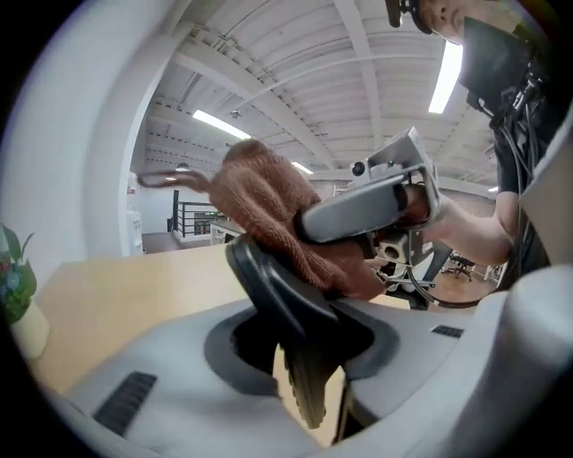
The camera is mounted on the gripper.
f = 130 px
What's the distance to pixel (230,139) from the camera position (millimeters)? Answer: 3032 millimeters
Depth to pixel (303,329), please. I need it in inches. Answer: 2.7 inches
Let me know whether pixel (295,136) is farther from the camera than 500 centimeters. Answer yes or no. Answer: No
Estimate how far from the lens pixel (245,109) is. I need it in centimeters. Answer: 210.3 centimeters
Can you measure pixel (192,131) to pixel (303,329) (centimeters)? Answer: 425.8 centimeters
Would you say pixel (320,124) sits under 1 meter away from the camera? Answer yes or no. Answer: No
